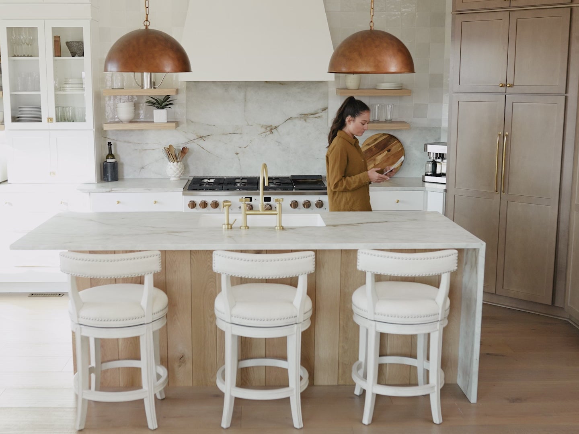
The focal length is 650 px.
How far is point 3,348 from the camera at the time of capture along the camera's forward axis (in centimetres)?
413

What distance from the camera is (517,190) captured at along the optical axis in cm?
480

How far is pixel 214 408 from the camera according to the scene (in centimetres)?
336

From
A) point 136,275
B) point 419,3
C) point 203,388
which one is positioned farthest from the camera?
point 419,3

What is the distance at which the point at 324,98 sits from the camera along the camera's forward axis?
230 inches

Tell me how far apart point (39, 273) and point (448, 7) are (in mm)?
4120

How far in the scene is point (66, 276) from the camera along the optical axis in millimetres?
5373

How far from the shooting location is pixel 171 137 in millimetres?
5896

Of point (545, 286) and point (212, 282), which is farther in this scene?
point (545, 286)

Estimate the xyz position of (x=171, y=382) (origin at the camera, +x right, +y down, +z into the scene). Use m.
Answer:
(-0.65, 0.91, 3.58)

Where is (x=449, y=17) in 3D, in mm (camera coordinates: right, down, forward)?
(1383, -1733, 5700)

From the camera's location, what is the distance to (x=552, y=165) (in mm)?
4647

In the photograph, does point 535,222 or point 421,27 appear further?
point 421,27

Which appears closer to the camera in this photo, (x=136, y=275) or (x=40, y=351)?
(x=136, y=275)

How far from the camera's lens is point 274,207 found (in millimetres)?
5303

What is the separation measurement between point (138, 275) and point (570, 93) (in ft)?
10.6

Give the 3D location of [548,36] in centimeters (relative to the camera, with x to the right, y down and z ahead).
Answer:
(178, -124, 456)

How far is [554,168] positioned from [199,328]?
9.06 ft

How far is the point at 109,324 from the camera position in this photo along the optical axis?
298cm

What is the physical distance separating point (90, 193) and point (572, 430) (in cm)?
387

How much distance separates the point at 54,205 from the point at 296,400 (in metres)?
3.05

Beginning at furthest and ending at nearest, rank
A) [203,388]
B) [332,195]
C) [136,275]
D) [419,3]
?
[419,3]
[332,195]
[203,388]
[136,275]

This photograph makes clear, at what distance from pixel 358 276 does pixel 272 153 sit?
8.63ft
